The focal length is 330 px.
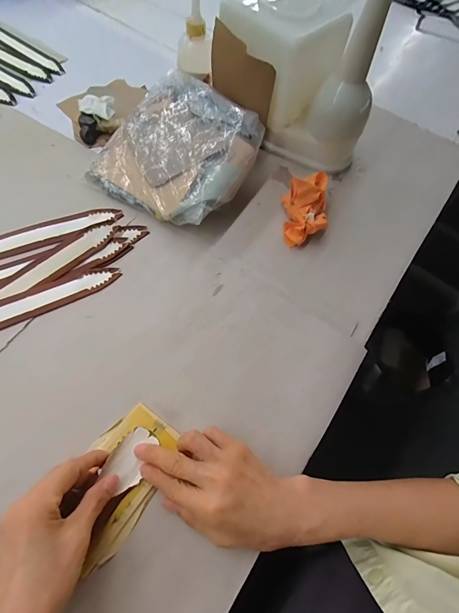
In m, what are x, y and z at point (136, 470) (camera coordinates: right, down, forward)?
(-0.091, 0.160, 0.324)

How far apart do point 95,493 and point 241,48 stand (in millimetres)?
570

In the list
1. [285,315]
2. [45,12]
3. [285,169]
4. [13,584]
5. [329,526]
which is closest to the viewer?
[13,584]

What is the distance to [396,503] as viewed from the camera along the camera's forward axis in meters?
0.32

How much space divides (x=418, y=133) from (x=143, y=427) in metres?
0.68

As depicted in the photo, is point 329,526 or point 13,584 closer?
point 13,584

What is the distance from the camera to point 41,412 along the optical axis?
1.167 ft

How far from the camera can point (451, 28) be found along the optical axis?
0.87 metres

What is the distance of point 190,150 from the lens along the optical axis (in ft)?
1.53

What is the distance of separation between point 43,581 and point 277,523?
6.89 inches

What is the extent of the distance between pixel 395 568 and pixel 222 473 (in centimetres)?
17.8

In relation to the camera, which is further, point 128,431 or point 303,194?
point 303,194

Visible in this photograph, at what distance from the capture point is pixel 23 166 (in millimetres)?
515

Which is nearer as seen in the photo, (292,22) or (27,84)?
(292,22)

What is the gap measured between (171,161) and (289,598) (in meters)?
0.56

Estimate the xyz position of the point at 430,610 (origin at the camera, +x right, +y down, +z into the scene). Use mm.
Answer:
(147, 222, 242)

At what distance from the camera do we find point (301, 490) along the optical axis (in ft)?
0.99

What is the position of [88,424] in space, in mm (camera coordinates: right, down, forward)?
(-150, 126, 353)

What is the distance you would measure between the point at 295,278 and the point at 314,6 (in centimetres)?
37.6

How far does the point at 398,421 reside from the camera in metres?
0.81

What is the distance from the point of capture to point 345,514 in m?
0.29

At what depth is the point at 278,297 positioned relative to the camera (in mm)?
435

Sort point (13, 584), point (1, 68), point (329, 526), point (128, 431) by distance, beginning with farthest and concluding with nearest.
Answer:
point (1, 68)
point (128, 431)
point (329, 526)
point (13, 584)
